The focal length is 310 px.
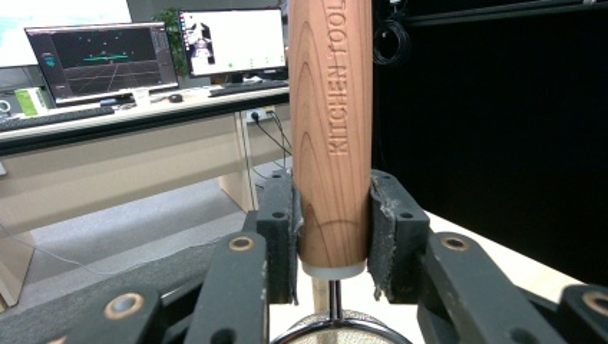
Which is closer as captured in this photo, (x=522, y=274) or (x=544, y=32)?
(x=522, y=274)

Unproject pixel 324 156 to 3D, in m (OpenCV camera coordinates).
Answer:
(0.006, -0.005, 0.091)

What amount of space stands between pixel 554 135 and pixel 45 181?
6.401 feet

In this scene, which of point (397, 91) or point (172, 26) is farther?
point (172, 26)

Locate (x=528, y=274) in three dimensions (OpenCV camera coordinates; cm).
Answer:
(35.0, 16.0, 48.2)

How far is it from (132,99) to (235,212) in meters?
0.932

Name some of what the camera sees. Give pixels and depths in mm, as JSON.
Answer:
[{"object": "wooden handle", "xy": [330, 129], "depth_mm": 90}]

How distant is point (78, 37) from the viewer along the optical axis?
156.6 centimetres

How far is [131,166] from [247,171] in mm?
642

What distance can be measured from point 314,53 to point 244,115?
67.96 inches

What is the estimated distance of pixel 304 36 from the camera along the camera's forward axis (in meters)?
0.087

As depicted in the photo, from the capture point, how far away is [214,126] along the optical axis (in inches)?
67.06

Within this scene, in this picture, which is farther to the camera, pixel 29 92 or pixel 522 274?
pixel 29 92

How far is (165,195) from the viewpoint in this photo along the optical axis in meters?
2.423

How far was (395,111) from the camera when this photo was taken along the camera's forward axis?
143.4 cm

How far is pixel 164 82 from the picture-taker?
186.4 cm

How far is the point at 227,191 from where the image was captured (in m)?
2.359

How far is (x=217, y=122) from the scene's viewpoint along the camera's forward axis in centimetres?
170.6
